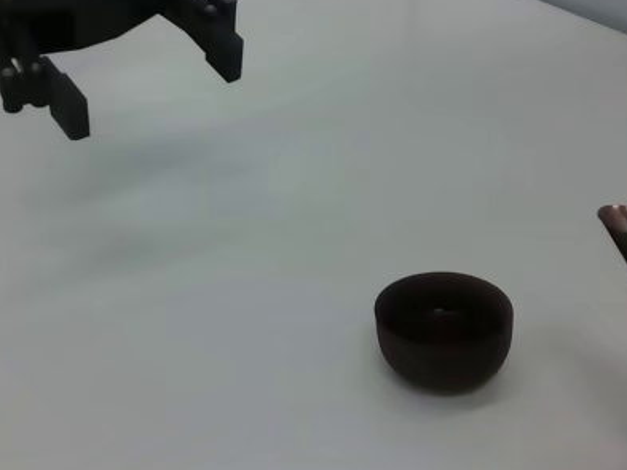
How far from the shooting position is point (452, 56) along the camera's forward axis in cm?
72.9

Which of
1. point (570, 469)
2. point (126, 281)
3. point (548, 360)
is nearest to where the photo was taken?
point (570, 469)

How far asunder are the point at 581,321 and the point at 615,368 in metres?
0.035

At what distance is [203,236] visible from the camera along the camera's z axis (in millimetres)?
519

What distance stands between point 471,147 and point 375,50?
18.5 cm

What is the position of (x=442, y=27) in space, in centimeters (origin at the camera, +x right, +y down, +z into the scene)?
(10.5, -16.8, 78.3)

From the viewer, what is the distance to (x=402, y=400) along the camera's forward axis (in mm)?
396

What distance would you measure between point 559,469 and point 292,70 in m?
0.433

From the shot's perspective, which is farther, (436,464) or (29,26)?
(29,26)

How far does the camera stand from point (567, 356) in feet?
1.375

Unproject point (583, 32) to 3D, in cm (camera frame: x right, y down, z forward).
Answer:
(20.7, -15.6, 74.8)

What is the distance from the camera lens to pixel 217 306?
460mm

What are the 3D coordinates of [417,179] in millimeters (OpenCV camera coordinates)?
(61, -33, 565)

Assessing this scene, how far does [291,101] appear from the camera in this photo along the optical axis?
2.220 feet

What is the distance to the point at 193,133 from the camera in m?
0.638

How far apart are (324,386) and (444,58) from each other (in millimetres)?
388

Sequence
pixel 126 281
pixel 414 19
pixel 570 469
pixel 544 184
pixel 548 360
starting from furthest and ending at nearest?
pixel 414 19
pixel 544 184
pixel 126 281
pixel 548 360
pixel 570 469

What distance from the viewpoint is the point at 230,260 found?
0.497m

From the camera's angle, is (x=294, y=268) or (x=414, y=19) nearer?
(x=294, y=268)

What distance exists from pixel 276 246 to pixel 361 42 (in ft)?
1.031

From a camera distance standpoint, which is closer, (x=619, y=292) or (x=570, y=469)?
(x=570, y=469)

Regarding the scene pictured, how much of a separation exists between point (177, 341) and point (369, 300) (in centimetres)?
9.3

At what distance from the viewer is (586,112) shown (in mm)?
630
